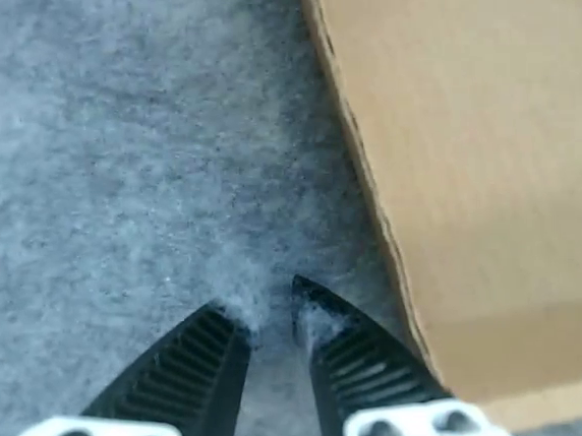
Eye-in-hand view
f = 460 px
Estimate the true distance between pixel <161, 129> and pixel <419, 254>. (in centimeters) Format: JSON
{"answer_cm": 8.2}
How far back from the lens is pixel <419, 254>? (in centimeters) Format: JSON
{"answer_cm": 12.7}
how far behind pixel <327, 341>, depth-wise, is pixel <549, 271>? (in centimeters) Format: JSON
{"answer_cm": 2.3}
Find the distance between pixel <161, 129> and the camera. (in centimeters) Format: JSON
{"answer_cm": 13.4}
What depth would a depth sensor at the camera report for pixel <28, 157>? (in centimeters) Format: JSON
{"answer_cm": 13.6}
What's the spatial distance between pixel <28, 157> and pixel <549, 271>? (in centimeters) Format: JSON
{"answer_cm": 15.3}
How far does pixel <250, 227> lie from the point of view of this shot? (in centimeters) Format: JSON
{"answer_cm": 13.2}
Distance of pixel <501, 34> from the lens? (in centimeters) Format: JSON
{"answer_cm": 13.0}
